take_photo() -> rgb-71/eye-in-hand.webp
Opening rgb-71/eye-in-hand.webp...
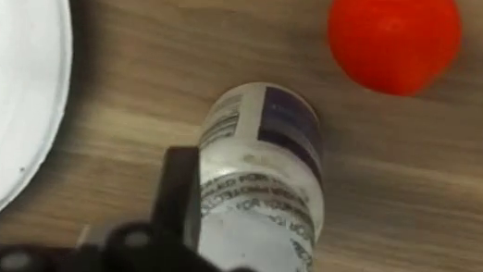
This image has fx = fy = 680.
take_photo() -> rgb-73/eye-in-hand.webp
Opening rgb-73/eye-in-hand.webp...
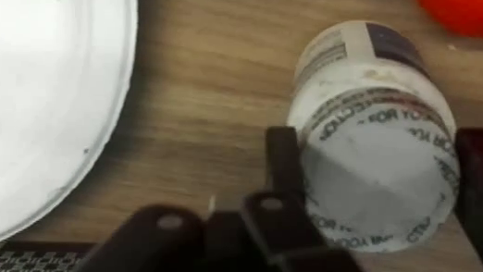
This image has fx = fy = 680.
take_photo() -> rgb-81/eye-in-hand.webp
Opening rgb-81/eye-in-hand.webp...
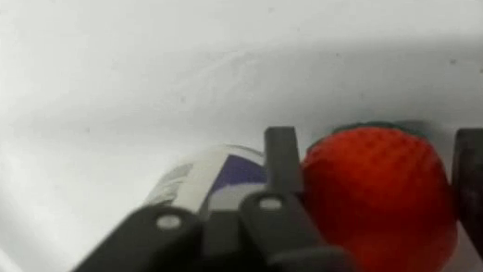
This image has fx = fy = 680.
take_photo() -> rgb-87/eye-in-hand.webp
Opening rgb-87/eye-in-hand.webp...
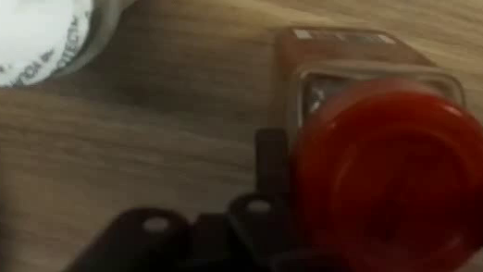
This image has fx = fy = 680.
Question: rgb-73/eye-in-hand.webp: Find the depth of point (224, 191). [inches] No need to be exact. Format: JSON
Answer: {"value_in": 11}

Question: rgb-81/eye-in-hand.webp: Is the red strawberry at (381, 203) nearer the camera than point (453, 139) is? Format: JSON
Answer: {"value": true}

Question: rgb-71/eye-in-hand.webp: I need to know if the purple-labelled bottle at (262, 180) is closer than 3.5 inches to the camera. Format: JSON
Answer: {"value": false}

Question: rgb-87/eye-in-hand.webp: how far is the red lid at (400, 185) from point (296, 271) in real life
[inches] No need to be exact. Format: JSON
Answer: {"value_in": 2}

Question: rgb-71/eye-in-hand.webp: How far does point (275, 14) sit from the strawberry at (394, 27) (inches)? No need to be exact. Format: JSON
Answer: {"value_in": 2}

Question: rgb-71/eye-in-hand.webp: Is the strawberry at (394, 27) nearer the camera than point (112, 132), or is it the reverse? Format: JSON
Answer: {"value": "strawberry at (394, 27)"}

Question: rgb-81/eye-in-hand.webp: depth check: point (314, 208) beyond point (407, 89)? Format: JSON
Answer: {"value": false}

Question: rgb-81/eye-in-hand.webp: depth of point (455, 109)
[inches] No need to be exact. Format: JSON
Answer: {"value_in": 7}

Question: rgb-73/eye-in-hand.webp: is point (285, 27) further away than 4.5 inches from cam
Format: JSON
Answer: {"value": true}

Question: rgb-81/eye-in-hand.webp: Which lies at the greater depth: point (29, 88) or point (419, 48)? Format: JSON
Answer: {"value": "point (29, 88)"}

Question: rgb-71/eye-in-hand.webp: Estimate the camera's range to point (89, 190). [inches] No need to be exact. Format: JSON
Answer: {"value_in": 11}

